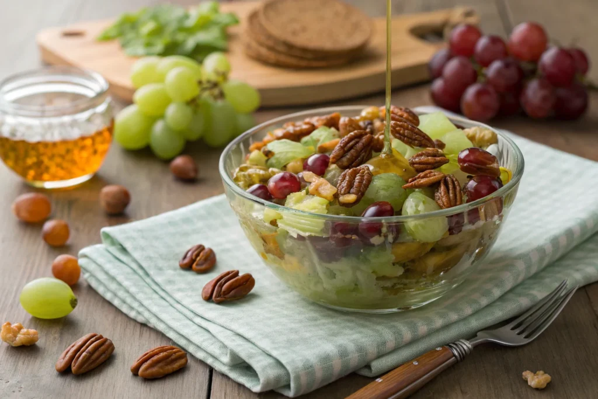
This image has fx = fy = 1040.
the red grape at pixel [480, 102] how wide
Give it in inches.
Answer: 1.0 in
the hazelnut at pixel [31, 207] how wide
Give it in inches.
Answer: 0.7 in
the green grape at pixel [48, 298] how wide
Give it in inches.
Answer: 0.8 in
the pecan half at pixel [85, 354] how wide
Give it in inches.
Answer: 0.6 in
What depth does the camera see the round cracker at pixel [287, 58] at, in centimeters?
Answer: 79.5 cm
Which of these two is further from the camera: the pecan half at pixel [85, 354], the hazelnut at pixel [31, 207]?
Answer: the hazelnut
